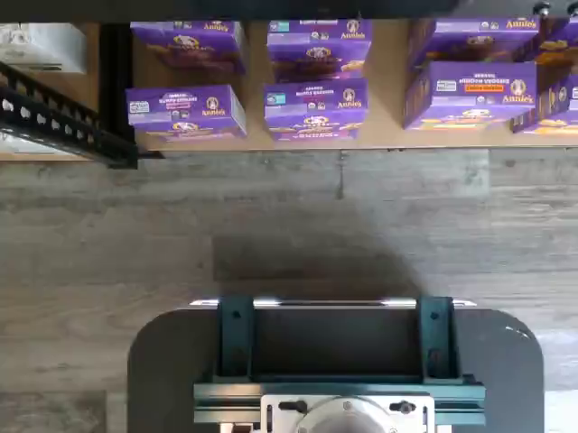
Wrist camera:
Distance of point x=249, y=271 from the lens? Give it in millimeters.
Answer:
1041 millimeters
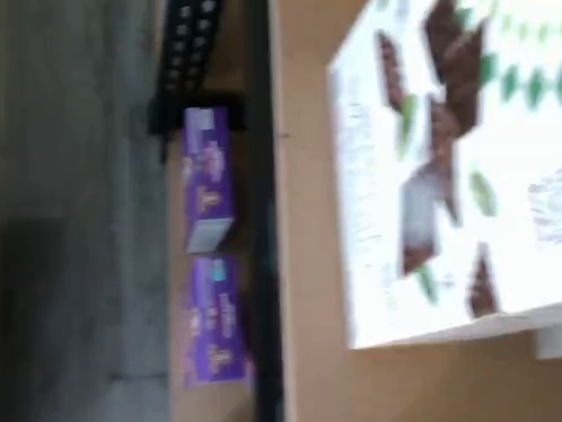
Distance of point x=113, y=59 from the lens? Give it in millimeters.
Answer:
1145 millimeters
